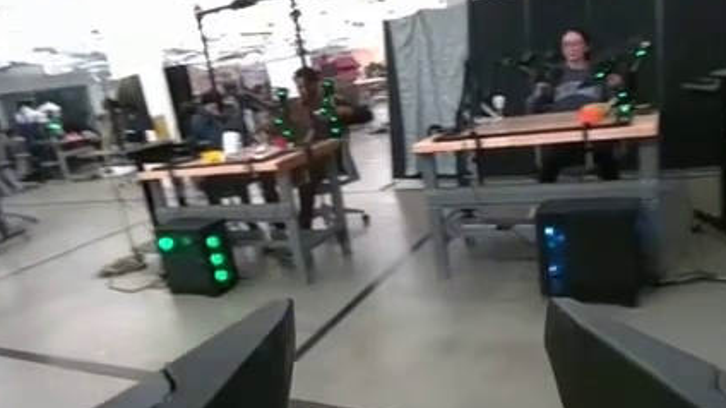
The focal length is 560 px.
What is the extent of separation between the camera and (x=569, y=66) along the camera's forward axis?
339.3cm

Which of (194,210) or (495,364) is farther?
(194,210)

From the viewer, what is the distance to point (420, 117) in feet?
16.136

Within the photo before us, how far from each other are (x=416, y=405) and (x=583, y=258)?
3.710 feet

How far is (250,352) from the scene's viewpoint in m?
0.080

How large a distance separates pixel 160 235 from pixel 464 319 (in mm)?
2144

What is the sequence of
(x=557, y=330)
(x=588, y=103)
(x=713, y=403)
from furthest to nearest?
(x=588, y=103) > (x=557, y=330) > (x=713, y=403)

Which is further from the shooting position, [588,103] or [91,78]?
[91,78]

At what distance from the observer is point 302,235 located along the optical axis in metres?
3.662

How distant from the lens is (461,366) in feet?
7.807

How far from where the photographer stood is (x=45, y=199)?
6278 millimetres

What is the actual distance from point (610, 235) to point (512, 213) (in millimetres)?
738

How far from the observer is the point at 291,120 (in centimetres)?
365.8

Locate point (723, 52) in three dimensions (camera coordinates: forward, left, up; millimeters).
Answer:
(4340, -2844, 1193)

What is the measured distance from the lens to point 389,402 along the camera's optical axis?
7.288ft

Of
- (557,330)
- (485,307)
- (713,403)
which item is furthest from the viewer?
(485,307)

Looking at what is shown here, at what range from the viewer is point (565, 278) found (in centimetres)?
272.8

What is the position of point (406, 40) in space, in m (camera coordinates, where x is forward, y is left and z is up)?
(4.828, -0.379, 1.399)

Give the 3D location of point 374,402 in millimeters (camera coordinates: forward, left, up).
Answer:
(2238, -47, -809)

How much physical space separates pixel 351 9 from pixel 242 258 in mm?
2728

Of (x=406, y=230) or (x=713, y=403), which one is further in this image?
(x=406, y=230)

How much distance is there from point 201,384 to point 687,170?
15.647ft

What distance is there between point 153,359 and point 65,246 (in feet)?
9.860
